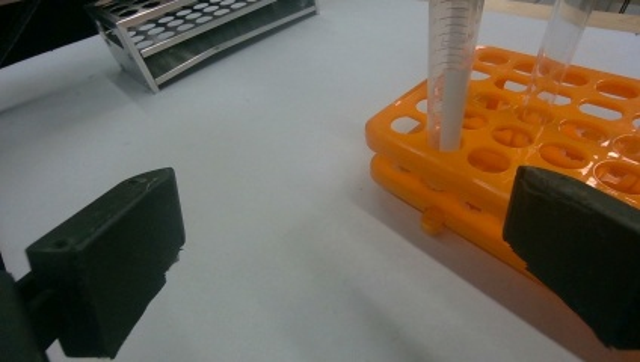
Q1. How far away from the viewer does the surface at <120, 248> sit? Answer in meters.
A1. 0.064 m

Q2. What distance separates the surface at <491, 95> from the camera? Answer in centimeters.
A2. 18.4 cm

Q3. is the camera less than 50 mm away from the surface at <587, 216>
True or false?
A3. False

